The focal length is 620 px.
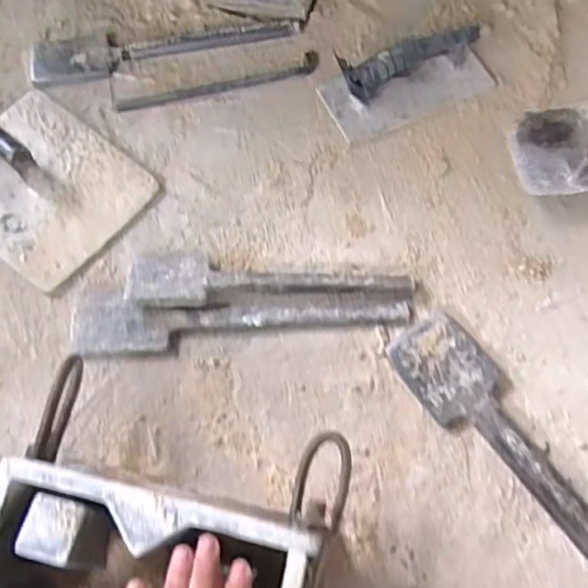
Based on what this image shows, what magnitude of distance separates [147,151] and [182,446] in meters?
0.322

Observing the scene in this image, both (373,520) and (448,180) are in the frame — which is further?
(448,180)

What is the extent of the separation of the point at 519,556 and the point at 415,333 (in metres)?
0.210

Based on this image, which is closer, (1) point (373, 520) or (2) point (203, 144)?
(1) point (373, 520)

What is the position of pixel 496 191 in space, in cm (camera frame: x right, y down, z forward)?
(21.2, -10.8, 65.2)

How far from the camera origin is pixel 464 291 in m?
0.617

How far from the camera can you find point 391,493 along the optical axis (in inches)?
21.56

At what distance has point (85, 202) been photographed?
65.8cm

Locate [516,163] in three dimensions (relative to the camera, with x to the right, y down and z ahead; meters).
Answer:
(0.227, -0.133, 0.634)

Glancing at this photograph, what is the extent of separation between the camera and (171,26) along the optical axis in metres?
0.732

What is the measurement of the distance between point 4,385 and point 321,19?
0.532 metres

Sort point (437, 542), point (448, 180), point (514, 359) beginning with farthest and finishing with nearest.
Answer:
point (448, 180)
point (514, 359)
point (437, 542)

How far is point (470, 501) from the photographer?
54.5 cm

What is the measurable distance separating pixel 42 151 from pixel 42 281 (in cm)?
15.7

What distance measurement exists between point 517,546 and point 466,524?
4.5 centimetres

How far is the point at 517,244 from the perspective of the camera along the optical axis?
2.067 feet

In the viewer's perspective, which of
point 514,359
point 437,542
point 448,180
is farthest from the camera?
point 448,180

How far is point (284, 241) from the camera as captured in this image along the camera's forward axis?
64.2cm

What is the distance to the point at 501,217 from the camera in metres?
0.642

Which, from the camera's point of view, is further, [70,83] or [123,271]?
[70,83]

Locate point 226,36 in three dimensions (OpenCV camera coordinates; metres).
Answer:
(-0.078, -0.299, 0.724)

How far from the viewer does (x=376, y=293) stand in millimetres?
609

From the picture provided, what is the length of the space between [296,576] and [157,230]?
0.379m
